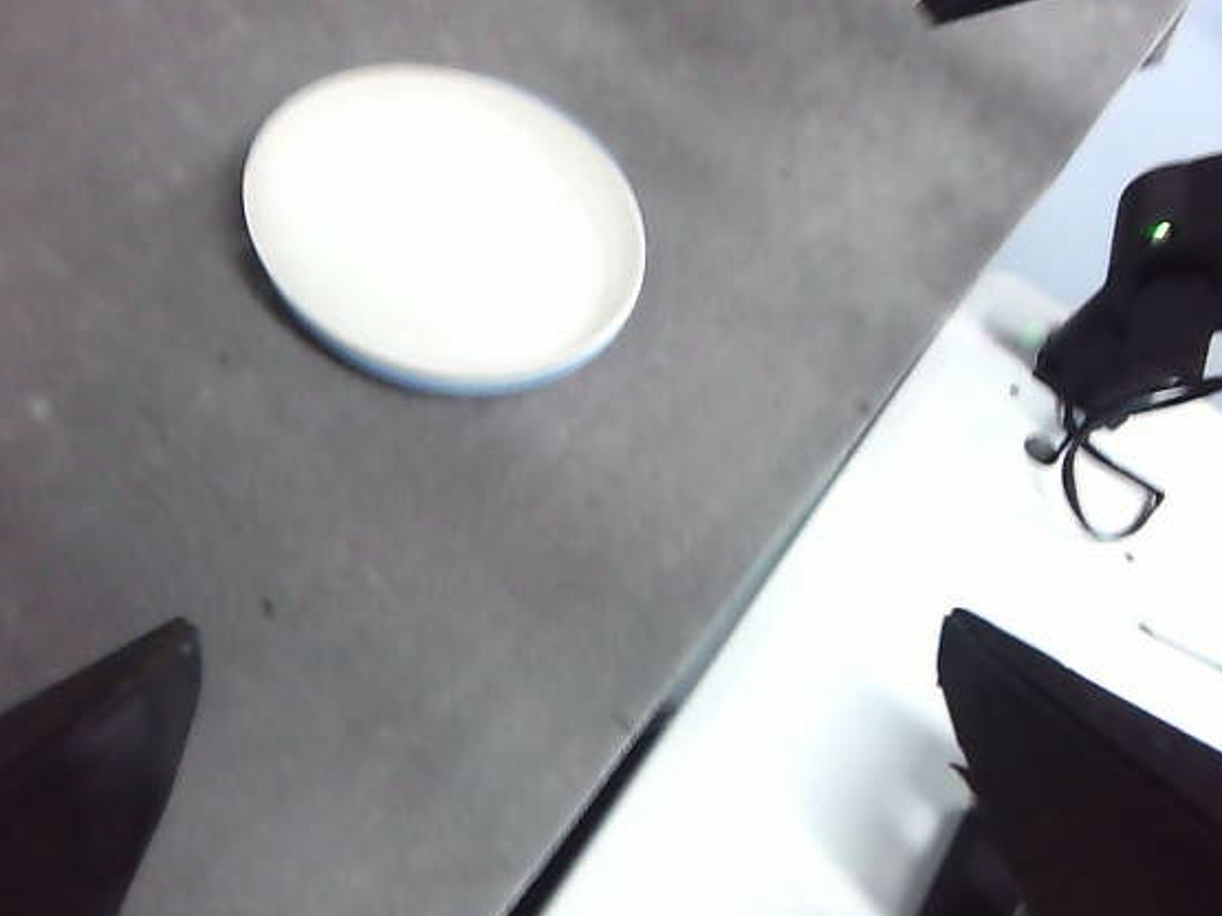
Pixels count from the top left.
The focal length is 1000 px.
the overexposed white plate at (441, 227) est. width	201 mm
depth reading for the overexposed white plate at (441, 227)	527 mm
